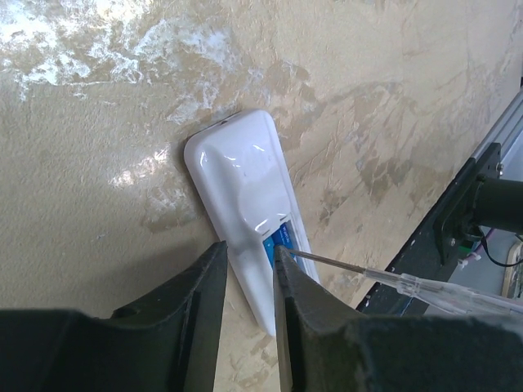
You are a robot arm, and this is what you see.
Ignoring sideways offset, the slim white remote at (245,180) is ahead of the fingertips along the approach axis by 25 mm.
